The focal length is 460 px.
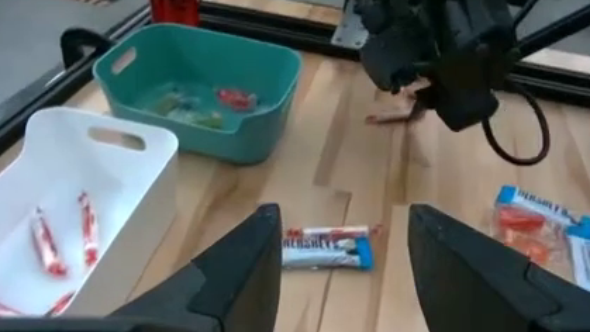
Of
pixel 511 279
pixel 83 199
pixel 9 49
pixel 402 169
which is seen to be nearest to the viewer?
pixel 511 279

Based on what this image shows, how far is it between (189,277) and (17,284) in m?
0.361

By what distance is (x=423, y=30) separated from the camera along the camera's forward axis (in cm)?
43.8

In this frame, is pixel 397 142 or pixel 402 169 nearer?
pixel 402 169

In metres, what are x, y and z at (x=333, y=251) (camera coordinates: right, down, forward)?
(0.033, 0.074, 0.403)

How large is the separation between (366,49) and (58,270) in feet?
1.140

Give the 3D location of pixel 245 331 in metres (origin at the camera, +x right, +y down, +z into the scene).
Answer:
(-0.007, 0.025, 0.071)

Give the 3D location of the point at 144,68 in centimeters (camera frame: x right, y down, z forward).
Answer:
(-18.2, -11.9, 55.0)

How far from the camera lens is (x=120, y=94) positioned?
0.513m

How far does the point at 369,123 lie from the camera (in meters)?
0.568

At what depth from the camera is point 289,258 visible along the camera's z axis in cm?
39.4

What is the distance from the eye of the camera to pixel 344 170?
19.63 inches

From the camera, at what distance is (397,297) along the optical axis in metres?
0.386

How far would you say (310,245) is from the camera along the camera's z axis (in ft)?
1.329

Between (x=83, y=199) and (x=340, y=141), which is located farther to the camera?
(x=340, y=141)

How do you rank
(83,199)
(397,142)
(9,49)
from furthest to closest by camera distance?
(9,49)
(397,142)
(83,199)

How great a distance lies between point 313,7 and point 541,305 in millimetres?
789

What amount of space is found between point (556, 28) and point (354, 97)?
0.923 ft

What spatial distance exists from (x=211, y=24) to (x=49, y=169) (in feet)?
1.240

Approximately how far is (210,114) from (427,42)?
0.255 m

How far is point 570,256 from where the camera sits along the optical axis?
1.393 feet

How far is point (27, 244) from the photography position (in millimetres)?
387
